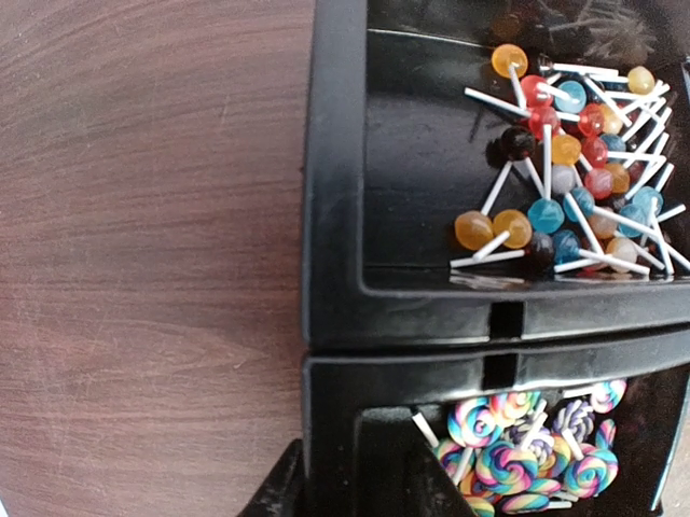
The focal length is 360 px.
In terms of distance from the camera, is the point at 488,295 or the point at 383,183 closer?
the point at 488,295

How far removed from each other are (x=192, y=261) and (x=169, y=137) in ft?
0.171

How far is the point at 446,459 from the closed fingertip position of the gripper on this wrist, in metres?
0.060

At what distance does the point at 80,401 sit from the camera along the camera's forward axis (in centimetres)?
12.9

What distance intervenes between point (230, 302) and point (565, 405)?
0.507ft

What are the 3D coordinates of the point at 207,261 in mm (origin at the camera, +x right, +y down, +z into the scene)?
(-57, -3, 132)

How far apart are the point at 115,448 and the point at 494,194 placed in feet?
0.666

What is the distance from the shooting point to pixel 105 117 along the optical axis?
125 millimetres

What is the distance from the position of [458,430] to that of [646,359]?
0.084 metres

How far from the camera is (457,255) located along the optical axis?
0.136 m

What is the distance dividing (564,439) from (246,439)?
13.8 centimetres

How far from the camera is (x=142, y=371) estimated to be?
0.431ft

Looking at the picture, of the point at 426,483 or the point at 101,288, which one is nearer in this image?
the point at 426,483

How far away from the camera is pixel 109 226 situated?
0.419ft

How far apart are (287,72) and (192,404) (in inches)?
5.59

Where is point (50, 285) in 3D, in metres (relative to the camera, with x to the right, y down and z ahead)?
(-0.139, 0.008, 0.126)

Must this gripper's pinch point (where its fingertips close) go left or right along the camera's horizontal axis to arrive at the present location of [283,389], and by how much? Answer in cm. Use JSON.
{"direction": "left", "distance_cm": 2.9}

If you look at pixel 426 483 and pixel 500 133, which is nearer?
pixel 426 483

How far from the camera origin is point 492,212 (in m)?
0.136

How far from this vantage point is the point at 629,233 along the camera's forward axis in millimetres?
122

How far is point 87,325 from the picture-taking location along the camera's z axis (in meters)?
0.128

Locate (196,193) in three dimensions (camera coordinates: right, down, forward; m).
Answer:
(-0.062, -0.030, 0.131)

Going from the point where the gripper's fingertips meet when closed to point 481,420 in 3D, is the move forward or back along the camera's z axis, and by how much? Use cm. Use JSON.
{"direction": "forward", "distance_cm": 3.8}

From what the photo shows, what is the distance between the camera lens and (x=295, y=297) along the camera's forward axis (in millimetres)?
136

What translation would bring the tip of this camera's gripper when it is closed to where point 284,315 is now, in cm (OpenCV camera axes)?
(-2.8, -3.6, 4.3)
